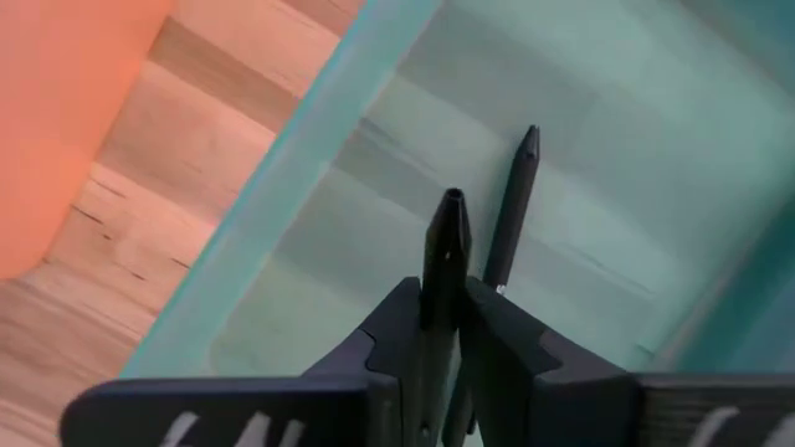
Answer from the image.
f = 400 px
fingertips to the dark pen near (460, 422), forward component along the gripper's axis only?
3.8 cm
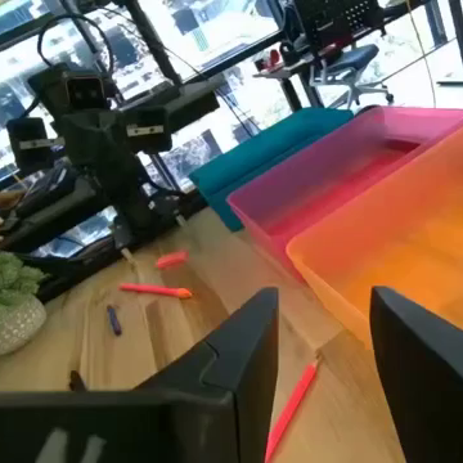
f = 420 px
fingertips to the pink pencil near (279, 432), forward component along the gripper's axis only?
12.5 cm
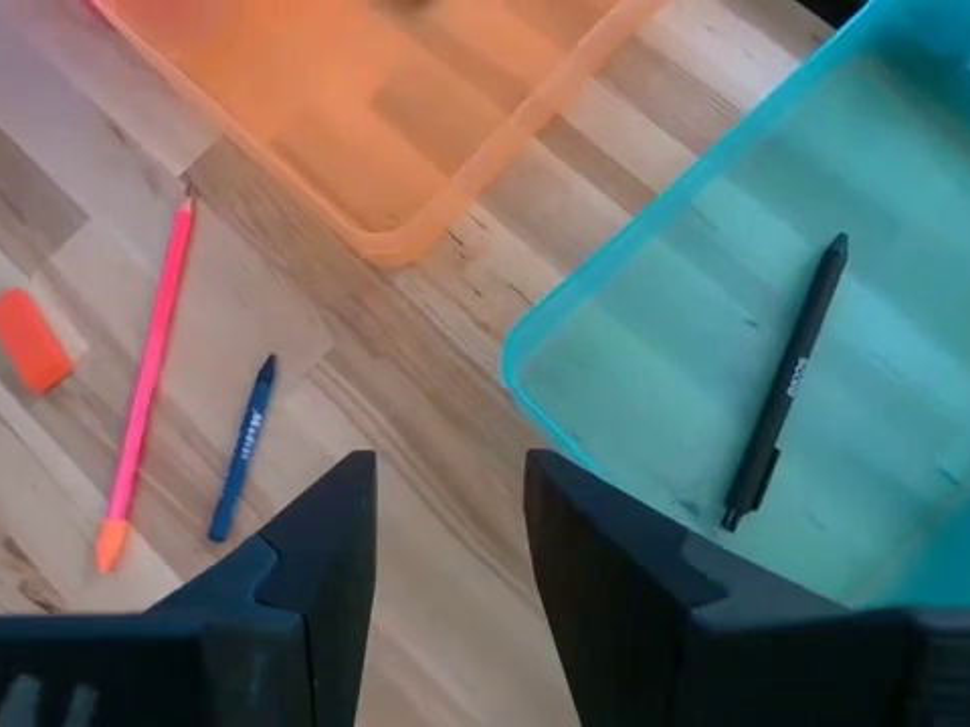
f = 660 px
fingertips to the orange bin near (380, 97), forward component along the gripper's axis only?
26.3 cm
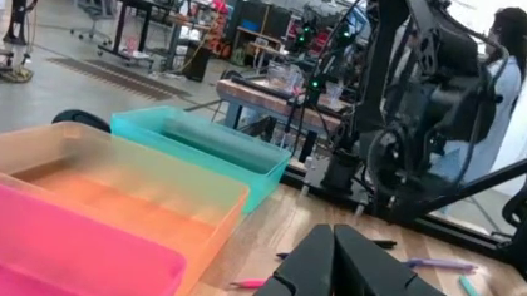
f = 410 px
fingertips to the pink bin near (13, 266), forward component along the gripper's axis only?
19.7 cm
